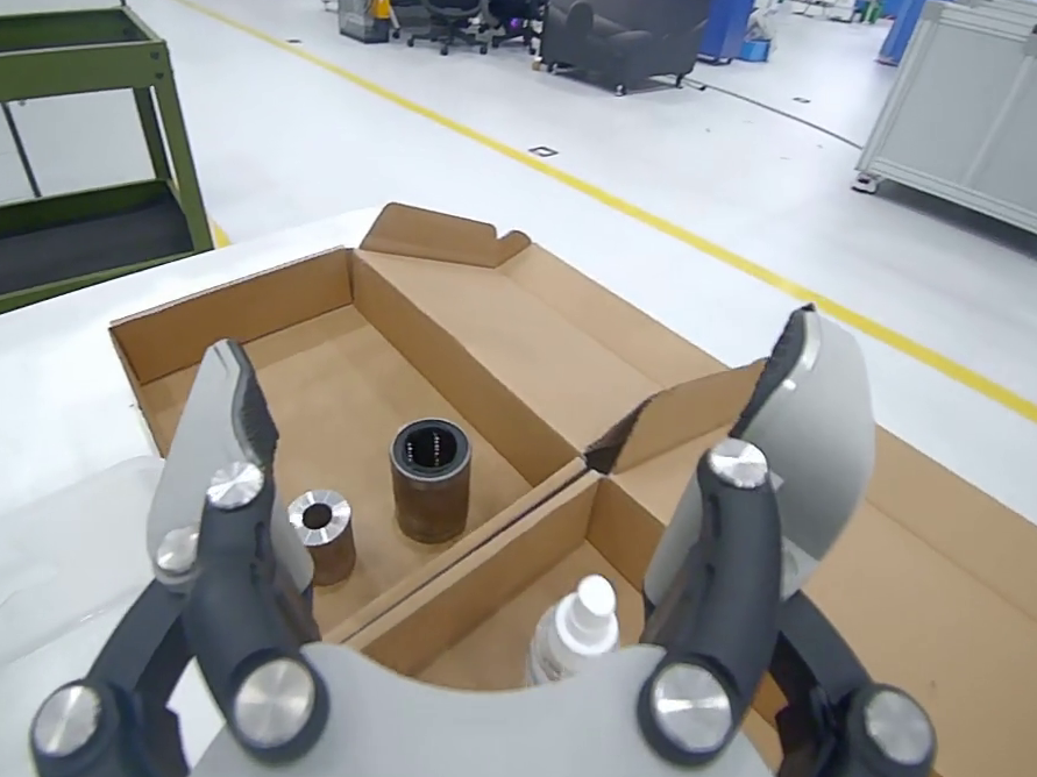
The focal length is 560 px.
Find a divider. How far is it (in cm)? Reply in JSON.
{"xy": [469, 546], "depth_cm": 30.9}
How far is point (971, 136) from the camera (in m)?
2.227
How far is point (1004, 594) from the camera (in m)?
0.363
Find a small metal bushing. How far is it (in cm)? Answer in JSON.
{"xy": [320, 535], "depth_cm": 32.6}
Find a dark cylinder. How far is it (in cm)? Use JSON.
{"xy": [431, 478], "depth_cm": 33.7}
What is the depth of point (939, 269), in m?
2.022
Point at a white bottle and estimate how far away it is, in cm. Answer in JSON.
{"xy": [574, 627], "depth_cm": 22.6}
